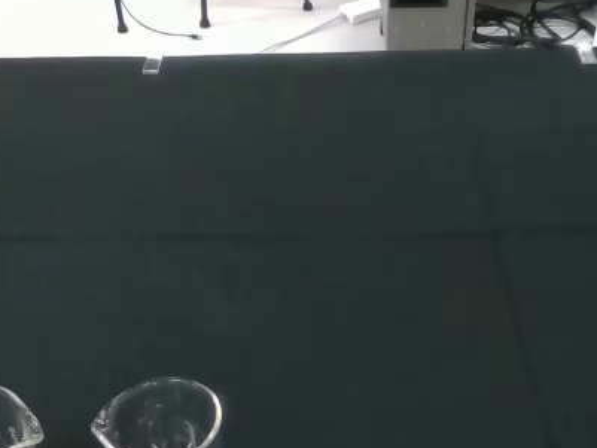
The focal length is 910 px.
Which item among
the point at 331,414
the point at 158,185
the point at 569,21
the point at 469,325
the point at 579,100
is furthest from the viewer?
the point at 569,21

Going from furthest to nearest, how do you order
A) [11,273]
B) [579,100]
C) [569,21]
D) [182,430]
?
[569,21] > [579,100] > [11,273] > [182,430]

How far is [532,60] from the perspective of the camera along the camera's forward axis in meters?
1.045

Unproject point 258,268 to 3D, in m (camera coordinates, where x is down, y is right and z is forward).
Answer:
(0.038, -0.034, 0.768)

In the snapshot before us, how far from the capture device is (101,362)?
68.9 cm

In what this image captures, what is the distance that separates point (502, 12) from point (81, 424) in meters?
2.337

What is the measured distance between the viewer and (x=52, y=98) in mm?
1003

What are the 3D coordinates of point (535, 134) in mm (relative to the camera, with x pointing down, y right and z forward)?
(-91, 241, 920)

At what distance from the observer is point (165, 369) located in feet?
2.229

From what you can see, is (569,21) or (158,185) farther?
(569,21)

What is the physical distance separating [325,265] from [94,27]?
2.072 metres

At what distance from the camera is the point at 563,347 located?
68.3 centimetres

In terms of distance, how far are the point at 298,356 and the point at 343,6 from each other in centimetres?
220.0

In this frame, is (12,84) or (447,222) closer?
(447,222)

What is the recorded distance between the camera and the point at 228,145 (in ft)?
3.022

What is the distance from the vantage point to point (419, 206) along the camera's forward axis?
83.1cm

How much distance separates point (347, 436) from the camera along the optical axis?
2.043ft

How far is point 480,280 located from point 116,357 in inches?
11.71

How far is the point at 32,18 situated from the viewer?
8.898 ft

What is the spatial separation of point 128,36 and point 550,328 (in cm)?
212.4

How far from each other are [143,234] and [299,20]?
78.40 inches

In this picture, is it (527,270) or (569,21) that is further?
(569,21)

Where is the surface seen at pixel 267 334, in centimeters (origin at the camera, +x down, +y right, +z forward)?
(8.6, -2.4, 70.5)
